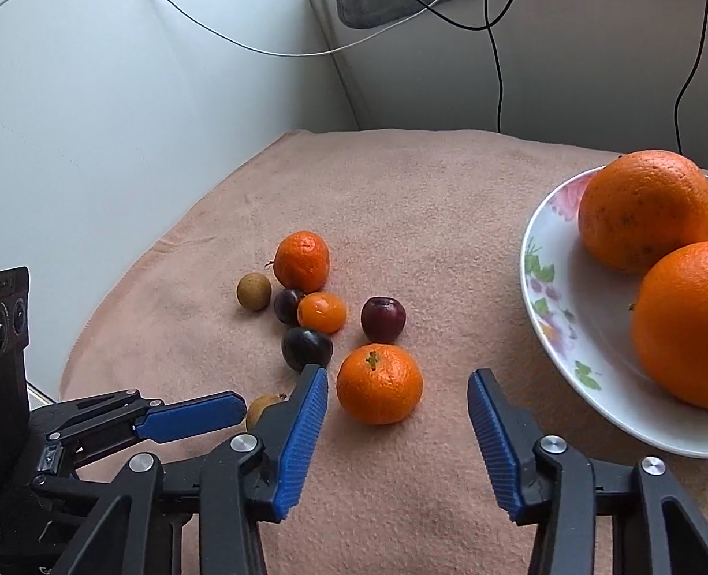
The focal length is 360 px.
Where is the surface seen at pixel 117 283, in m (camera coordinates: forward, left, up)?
(0.345, 0.274, 0.004)

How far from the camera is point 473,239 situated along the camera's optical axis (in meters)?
0.209

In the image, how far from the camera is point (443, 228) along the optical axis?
0.230 m

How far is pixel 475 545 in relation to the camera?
0.102 m

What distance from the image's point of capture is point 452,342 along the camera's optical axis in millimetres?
171

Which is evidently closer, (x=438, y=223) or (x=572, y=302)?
(x=572, y=302)

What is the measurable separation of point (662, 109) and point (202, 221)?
21.32 inches

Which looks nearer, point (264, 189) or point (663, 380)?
point (663, 380)

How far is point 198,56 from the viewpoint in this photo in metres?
0.335

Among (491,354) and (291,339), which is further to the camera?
(291,339)

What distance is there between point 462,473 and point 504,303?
9.1 centimetres

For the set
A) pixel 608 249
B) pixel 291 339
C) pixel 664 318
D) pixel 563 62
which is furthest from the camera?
pixel 563 62

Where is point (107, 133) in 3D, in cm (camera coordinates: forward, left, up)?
(28.8, 27.0, 16.1)

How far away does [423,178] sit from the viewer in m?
0.270

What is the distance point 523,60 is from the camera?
31.7 centimetres

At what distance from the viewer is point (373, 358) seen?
0.146 metres

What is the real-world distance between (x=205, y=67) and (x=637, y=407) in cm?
49.5

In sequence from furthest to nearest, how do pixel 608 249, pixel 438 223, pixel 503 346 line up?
pixel 438 223 > pixel 503 346 > pixel 608 249

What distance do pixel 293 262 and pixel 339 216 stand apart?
83 mm

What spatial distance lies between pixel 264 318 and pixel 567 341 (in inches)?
7.20

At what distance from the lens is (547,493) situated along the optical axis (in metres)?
0.058

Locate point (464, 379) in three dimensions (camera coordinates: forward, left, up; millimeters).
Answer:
(156, -51, -43)

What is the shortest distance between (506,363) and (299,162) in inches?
12.78
